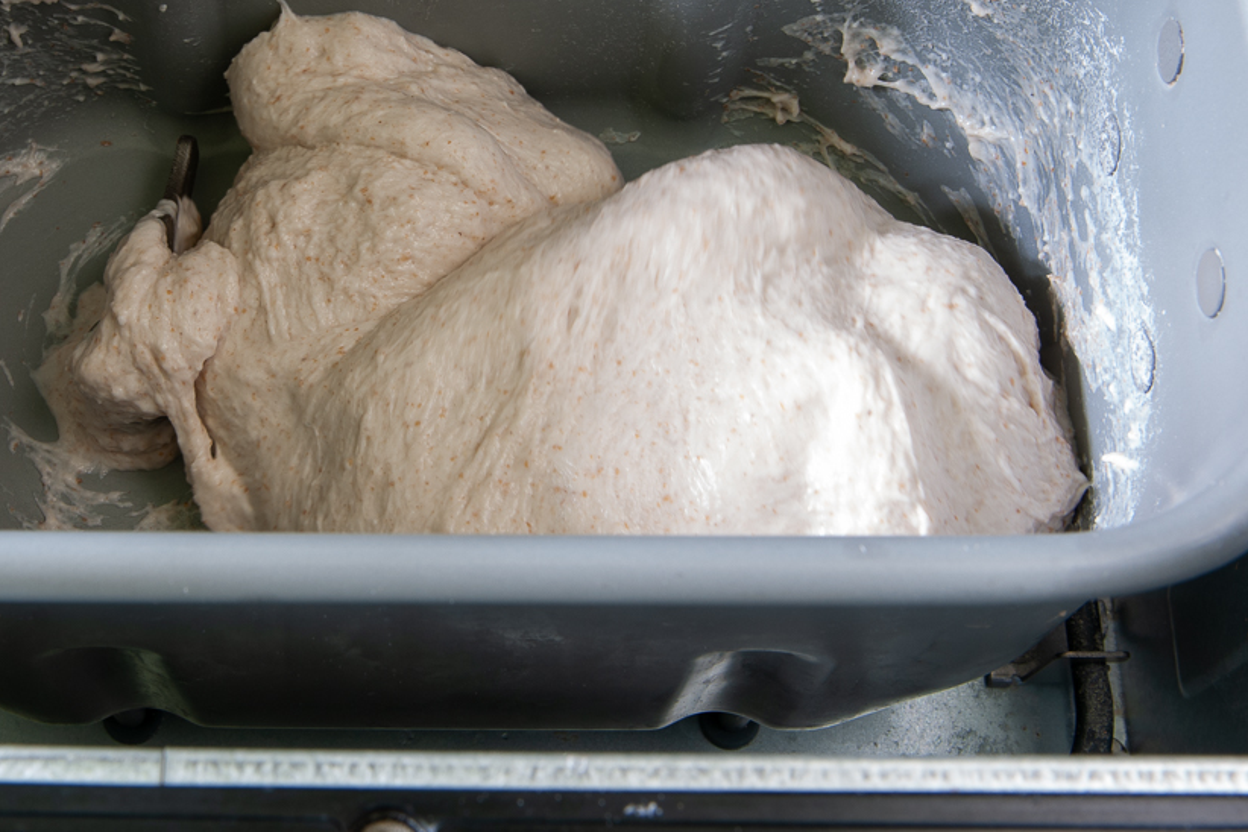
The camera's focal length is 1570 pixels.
Can you tell how far the risen dough is from the camera? Answer: 8.6 inches.
